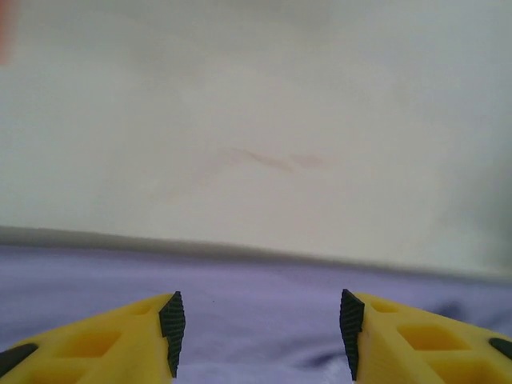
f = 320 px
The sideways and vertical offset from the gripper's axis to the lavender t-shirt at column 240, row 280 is 1.3 cm left and 7.6 cm down.
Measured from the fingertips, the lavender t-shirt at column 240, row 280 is 12.5 cm away.
